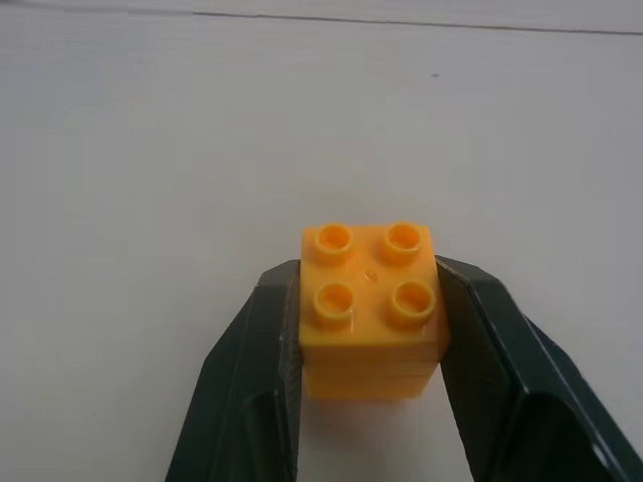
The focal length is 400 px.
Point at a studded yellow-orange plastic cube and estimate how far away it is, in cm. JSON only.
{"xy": [371, 311], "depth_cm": 8.3}
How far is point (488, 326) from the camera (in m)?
0.06
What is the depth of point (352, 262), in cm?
9.0
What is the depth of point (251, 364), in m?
0.06
